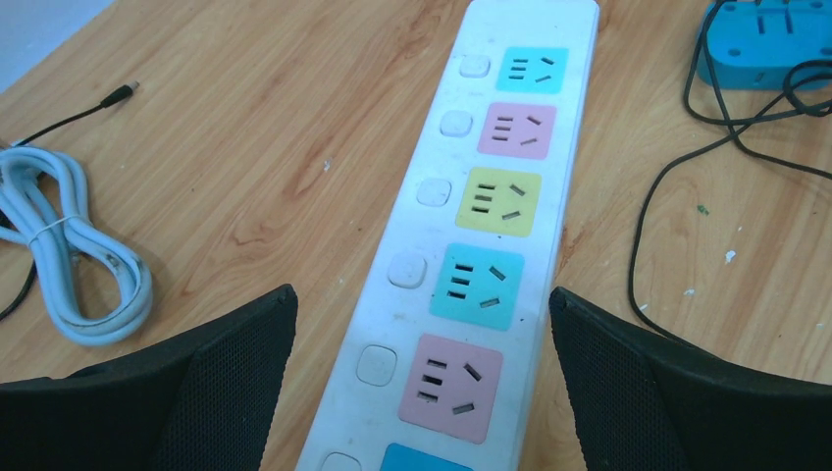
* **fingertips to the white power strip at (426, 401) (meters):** 0.043
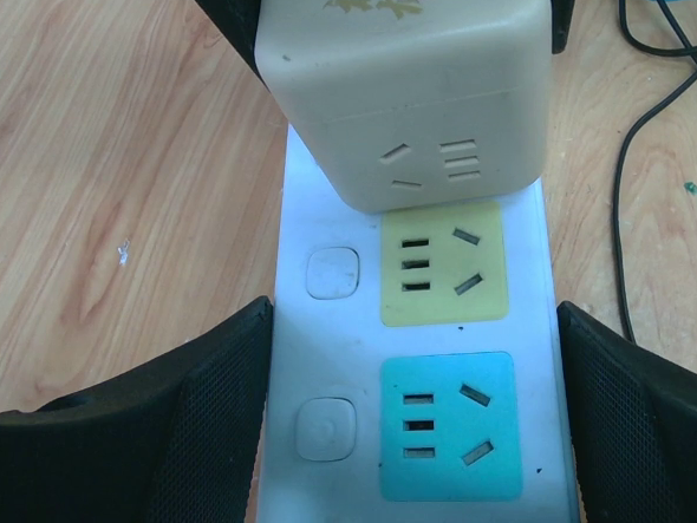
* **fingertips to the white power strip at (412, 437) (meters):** 0.039
